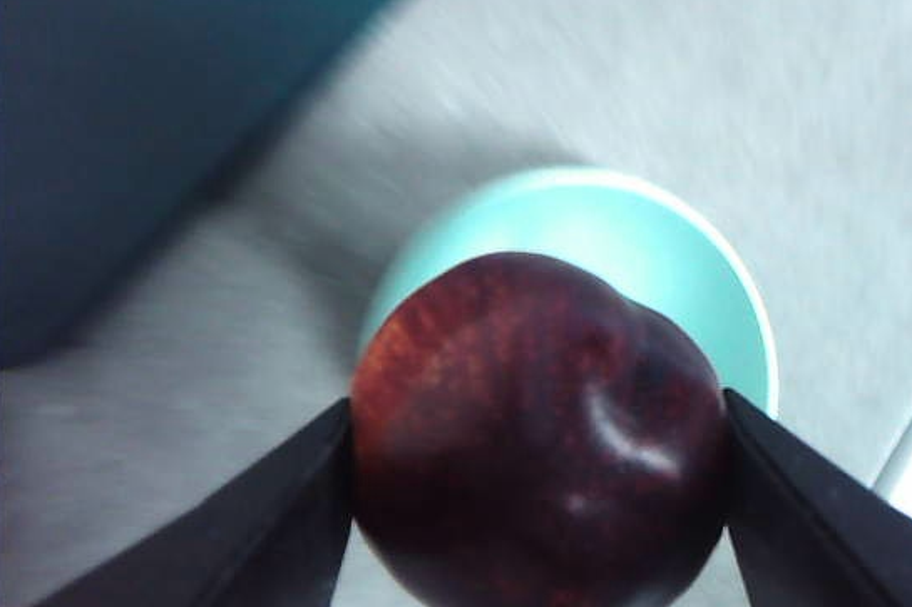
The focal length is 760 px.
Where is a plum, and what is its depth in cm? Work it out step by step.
Location: (541, 440)
Endpoints: (353, 443), (727, 443)
Size in pixels = 727 − 353 = 374 px
Real size ≈ 5.2 cm
Depth = focal length × real size ÷ size in pixels = 760 × 5.2 ÷ 374 = 10.6 cm
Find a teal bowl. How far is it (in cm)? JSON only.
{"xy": [601, 219], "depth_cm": 25.5}
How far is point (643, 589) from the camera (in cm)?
9.8
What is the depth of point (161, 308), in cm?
25.5
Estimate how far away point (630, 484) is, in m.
0.097
